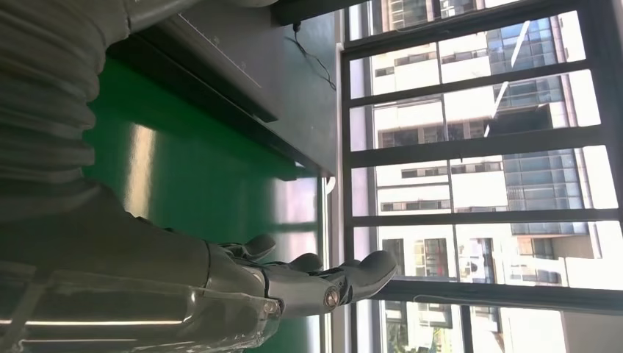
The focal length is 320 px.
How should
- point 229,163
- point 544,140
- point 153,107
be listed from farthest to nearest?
point 544,140, point 229,163, point 153,107

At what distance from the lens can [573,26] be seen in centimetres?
277.1

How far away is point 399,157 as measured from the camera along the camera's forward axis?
10.645ft

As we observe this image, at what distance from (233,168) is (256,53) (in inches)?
7.41

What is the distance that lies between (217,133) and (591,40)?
3.477m

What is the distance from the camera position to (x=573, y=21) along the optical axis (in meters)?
2.783

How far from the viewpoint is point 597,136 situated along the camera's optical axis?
248.1 cm

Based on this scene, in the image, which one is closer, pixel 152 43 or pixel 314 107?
pixel 152 43

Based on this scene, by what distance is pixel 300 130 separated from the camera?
624 mm

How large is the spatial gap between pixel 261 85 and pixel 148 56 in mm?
141

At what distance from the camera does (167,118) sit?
1.303ft

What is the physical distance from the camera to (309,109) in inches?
26.56

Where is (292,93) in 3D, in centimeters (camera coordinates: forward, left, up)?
(59.5, 3.5, 16.5)

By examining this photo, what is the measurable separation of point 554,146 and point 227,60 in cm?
314.1

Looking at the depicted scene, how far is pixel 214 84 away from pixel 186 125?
0.281 feet

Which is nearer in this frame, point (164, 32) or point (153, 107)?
point (164, 32)

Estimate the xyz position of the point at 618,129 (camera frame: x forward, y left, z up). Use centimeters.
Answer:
(241.5, -237.0, 39.2)

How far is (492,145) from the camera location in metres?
2.871

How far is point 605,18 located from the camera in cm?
260.7

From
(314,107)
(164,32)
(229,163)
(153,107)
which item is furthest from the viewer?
(314,107)

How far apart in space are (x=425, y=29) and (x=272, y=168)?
3.521 meters

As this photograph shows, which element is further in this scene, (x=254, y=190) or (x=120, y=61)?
(x=254, y=190)

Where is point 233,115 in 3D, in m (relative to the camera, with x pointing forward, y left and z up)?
(0.463, 0.113, 0.095)
